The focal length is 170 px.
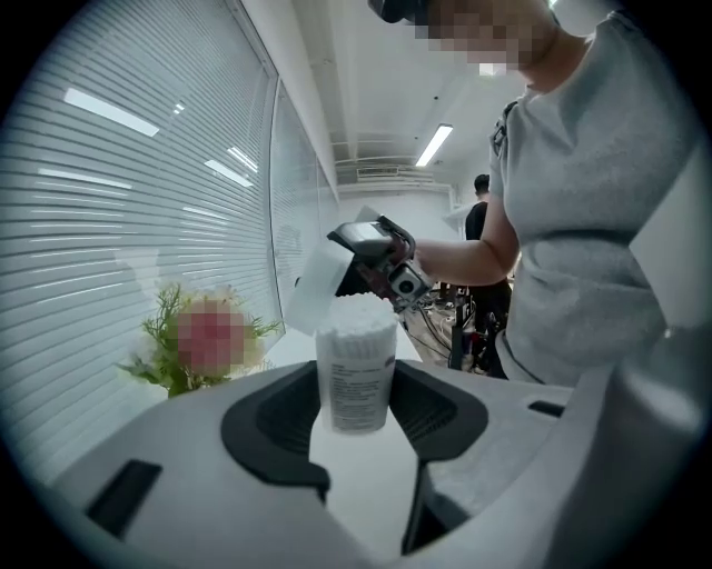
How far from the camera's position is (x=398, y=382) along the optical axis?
0.273 feet

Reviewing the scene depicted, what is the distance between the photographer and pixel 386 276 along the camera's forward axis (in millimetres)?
216

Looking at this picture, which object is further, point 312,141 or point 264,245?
point 312,141

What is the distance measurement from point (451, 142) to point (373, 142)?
1.533 metres

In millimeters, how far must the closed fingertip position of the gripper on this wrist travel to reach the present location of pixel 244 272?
612

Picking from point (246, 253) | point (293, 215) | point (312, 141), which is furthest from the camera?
point (312, 141)

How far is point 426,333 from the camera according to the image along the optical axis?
2.712m

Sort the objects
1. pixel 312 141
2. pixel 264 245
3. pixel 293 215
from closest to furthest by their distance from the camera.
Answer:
pixel 264 245 → pixel 293 215 → pixel 312 141

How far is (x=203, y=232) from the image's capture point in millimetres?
364

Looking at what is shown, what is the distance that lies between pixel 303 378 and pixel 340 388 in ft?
0.063

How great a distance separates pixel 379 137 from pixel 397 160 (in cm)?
76.6

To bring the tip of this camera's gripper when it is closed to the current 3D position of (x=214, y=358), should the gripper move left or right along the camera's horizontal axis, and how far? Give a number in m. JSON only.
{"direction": "left", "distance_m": 0.138}

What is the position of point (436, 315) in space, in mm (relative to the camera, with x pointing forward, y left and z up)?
(3283, -1703, -664)

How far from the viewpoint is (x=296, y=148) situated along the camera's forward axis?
103.4 centimetres

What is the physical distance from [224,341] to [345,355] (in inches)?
5.25

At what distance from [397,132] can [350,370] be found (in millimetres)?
3685

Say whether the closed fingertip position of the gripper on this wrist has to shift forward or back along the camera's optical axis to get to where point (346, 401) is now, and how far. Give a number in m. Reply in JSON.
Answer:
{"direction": "back", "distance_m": 0.034}

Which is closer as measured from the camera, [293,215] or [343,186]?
[293,215]

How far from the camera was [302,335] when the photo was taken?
79.8 cm

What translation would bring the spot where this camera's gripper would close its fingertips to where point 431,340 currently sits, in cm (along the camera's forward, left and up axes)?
(237.8, -121.0, -86.7)

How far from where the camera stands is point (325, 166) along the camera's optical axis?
2.113 metres

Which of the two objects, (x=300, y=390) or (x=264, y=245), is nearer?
(x=300, y=390)

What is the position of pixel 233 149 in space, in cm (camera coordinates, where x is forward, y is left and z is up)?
(43.1, 44.3, 48.8)

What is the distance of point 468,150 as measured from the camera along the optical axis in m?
2.537

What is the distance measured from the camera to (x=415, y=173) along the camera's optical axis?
3323 mm

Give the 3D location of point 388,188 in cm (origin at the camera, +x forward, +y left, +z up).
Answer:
(360.6, -79.1, 224.1)

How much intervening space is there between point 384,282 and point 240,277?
0.546 m
